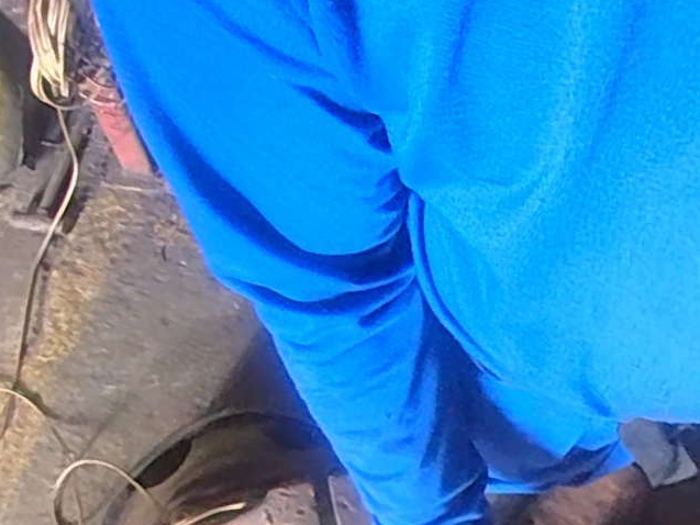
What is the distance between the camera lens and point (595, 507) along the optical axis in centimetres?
105.3

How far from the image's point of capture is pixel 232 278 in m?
0.406

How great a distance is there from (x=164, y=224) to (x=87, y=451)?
0.529 metres

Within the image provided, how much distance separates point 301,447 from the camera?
122.1 centimetres

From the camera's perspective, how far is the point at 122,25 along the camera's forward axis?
0.942 feet

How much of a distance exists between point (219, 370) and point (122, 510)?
37.2 centimetres

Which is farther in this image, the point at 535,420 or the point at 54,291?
the point at 54,291

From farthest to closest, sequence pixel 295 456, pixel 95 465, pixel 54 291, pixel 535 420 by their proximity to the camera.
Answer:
pixel 54 291 → pixel 95 465 → pixel 295 456 → pixel 535 420

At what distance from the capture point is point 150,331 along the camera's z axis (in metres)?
1.513

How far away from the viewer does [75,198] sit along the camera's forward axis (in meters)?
1.615

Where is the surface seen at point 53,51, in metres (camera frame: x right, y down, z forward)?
(-0.462, -0.327, 1.093)

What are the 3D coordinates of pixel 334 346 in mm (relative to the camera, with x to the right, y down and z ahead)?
(-10, 49, 408)

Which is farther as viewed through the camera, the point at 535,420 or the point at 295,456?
the point at 295,456

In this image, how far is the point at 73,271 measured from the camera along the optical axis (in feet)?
5.149

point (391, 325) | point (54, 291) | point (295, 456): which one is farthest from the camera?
point (54, 291)

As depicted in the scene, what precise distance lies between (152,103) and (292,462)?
97.2cm

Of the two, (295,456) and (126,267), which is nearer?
(295,456)

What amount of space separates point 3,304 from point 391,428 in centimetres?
136.2

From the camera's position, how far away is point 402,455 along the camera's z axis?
16.91 inches

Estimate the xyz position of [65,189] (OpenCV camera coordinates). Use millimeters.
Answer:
(-661, -168, 1620)

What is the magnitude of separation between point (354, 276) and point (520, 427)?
19.5cm

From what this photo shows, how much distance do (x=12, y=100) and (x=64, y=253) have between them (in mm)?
358

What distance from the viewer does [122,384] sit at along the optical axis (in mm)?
1442
